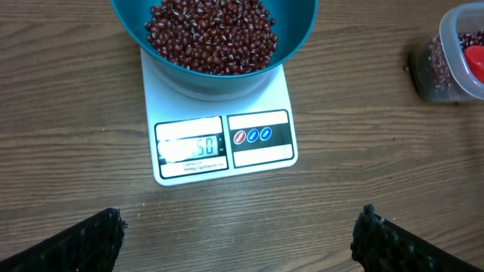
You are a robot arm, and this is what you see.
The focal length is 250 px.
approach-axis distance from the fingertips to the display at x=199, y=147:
15 centimetres
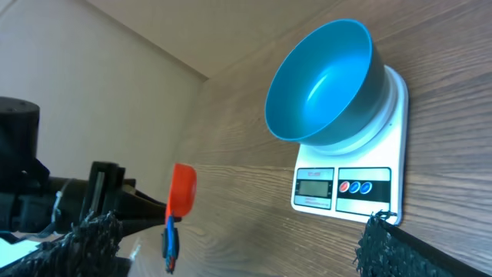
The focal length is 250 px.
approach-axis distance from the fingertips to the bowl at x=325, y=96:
29 centimetres
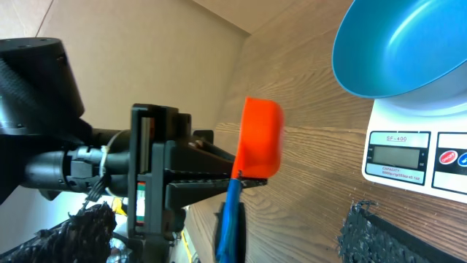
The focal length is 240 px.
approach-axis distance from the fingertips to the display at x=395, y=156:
16 centimetres
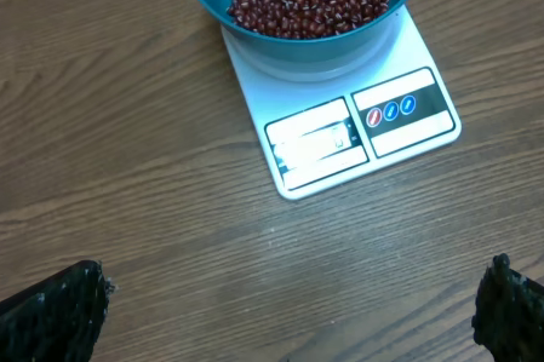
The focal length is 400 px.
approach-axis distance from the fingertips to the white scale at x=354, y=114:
22 centimetres
